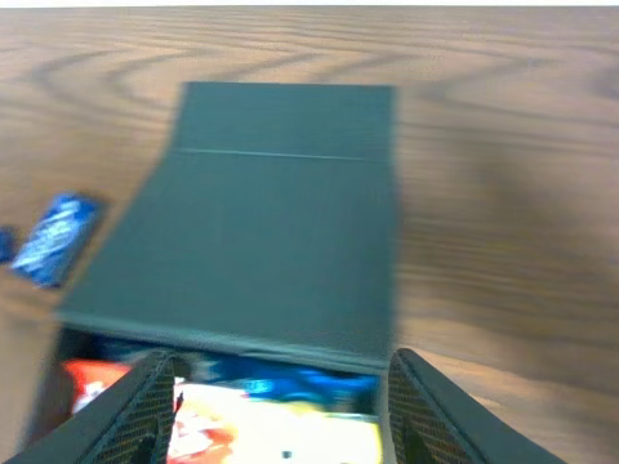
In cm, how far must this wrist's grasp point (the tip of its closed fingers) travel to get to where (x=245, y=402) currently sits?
16.1

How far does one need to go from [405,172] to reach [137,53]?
296 millimetres

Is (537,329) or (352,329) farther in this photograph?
(537,329)

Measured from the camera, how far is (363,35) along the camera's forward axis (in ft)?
1.312

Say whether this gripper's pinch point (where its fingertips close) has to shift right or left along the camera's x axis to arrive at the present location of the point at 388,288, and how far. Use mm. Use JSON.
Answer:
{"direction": "right", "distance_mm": 54}

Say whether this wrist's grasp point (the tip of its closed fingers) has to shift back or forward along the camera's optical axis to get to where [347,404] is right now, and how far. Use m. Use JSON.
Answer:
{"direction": "forward", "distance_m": 0.142}

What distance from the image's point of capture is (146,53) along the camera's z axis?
41.4cm

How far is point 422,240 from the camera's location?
32.5 cm

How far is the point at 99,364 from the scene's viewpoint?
248mm

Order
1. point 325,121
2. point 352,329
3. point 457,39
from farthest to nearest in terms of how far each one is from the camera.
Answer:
1. point 457,39
2. point 325,121
3. point 352,329

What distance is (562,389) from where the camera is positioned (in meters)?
0.282

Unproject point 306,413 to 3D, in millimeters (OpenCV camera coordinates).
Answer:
(-2, 101, 233)

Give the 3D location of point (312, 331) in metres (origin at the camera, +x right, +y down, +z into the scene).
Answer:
(0.001, 0.054, 0.228)

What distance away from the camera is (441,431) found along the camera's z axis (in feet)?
0.217

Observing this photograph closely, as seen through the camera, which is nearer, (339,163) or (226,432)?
(226,432)

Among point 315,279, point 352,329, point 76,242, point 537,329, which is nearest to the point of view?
point 352,329

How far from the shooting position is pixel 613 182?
33.1 centimetres

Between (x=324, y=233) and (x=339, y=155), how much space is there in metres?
0.096

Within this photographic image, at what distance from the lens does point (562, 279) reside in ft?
1.008

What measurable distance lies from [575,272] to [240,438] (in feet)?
0.833

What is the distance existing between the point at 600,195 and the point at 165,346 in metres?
0.331

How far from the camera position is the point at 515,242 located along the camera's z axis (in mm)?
319

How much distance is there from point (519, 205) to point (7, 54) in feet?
1.741

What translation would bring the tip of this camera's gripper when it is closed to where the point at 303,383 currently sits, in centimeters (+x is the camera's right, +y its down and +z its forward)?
(0.4, 5.5, 15.3)

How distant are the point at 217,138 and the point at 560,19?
32.4cm

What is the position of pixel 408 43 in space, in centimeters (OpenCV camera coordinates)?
(9.0, -17.5, 39.3)

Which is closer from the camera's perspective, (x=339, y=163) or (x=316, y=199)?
(x=316, y=199)
